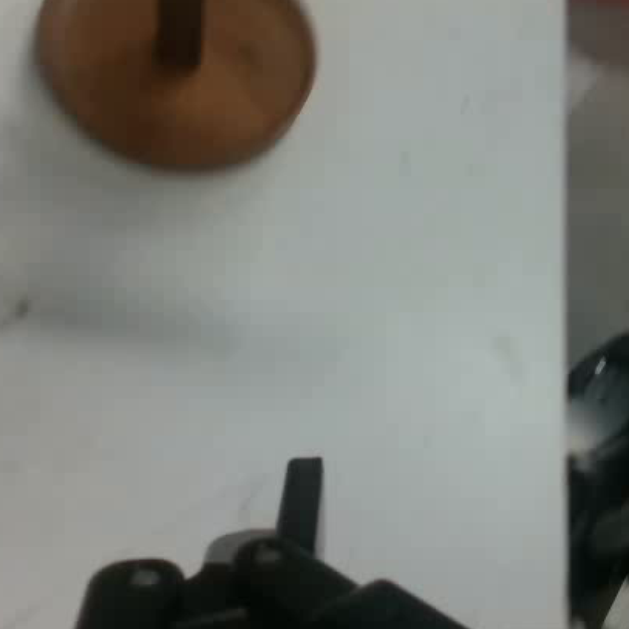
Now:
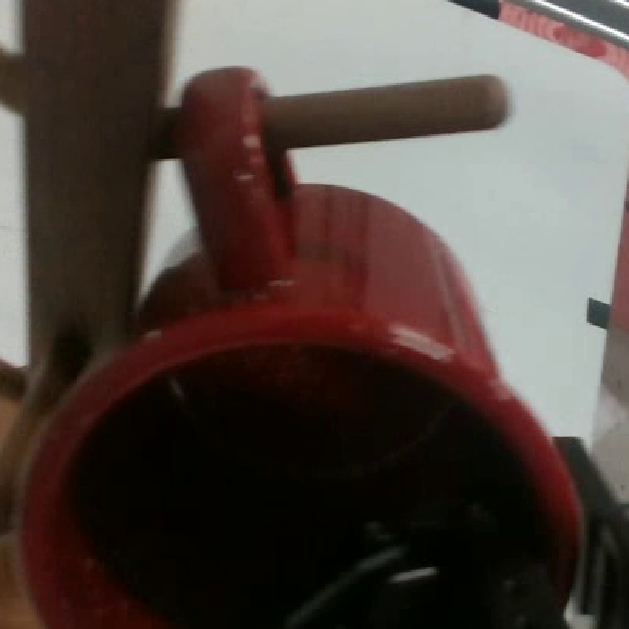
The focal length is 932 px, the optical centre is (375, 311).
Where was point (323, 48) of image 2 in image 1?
out of view
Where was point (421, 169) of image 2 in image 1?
out of view
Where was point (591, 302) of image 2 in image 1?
out of view
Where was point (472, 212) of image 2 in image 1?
out of view
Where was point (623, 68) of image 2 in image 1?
out of view
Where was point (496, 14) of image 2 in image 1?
out of view
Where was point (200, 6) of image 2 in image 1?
out of view
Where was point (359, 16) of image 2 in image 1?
out of view
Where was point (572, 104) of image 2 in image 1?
out of view
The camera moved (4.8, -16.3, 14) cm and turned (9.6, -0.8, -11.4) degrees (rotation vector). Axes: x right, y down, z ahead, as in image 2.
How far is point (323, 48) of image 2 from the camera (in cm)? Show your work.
Match in image 1: out of view, so can't triangulate
Depth ~ 57.5 cm
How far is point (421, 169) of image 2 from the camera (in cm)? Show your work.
Match in image 1: out of view, so can't triangulate
Depth ~ 54.7 cm
